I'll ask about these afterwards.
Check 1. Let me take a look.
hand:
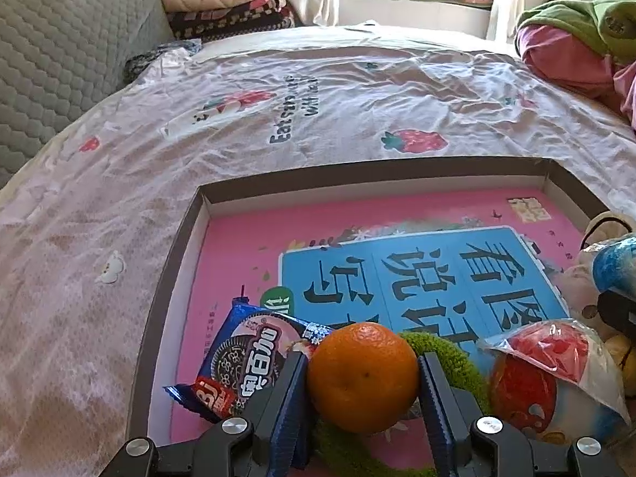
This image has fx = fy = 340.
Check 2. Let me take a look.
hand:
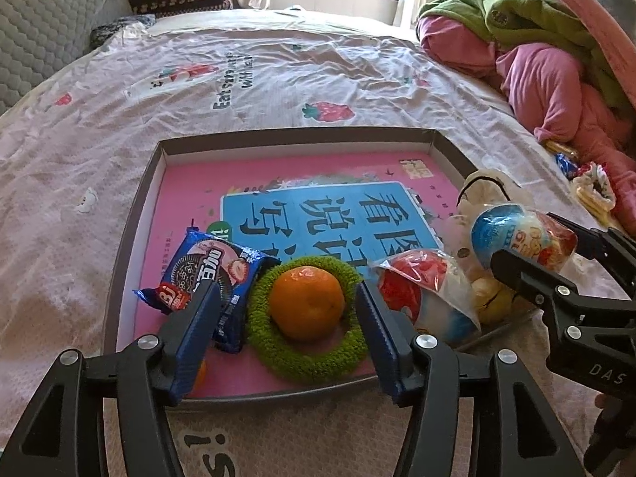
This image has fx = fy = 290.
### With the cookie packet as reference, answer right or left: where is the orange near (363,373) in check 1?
Right

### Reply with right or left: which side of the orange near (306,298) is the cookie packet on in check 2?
Left

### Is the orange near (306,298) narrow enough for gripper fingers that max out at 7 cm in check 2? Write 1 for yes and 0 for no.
1

